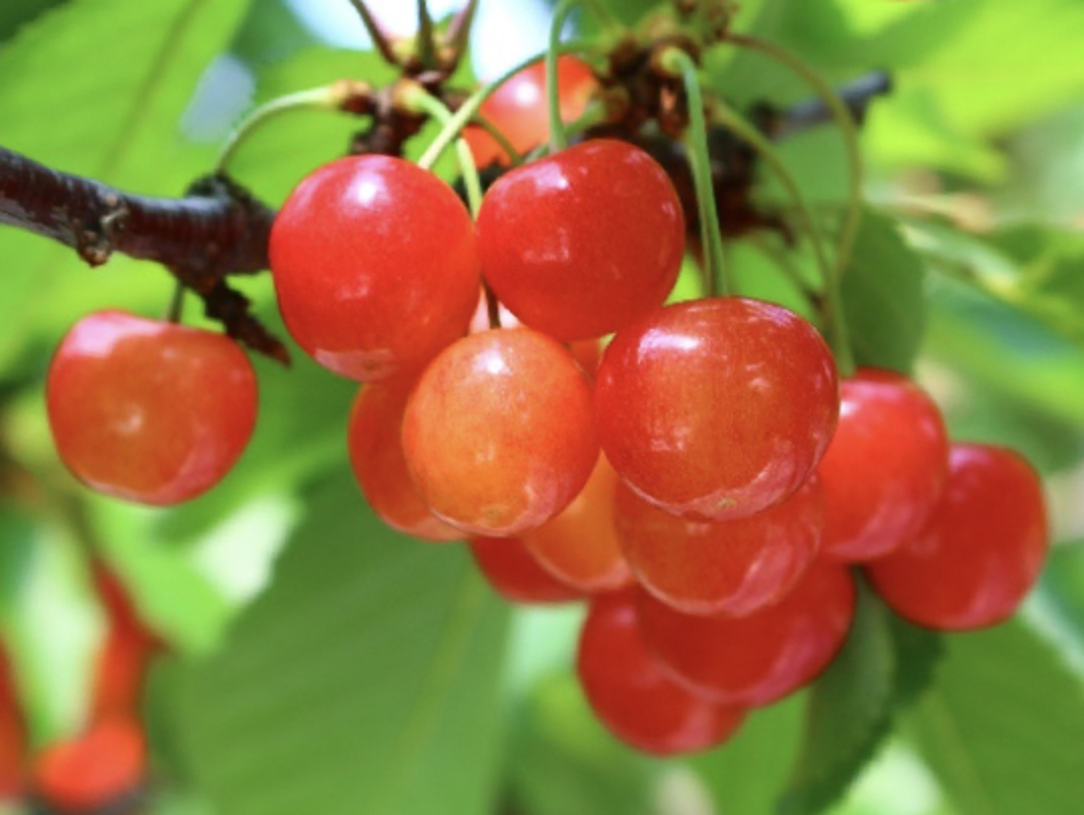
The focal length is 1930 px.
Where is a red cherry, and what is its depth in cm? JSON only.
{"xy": [717, 406], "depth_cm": 17.2}
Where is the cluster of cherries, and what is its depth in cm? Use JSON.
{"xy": [587, 432], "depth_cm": 18.1}
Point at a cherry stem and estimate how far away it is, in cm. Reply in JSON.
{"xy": [807, 227], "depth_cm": 22.0}
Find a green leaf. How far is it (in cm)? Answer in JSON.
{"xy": [884, 296], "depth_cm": 23.4}
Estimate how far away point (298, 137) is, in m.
0.255
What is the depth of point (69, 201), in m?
0.192
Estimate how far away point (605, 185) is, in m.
0.181
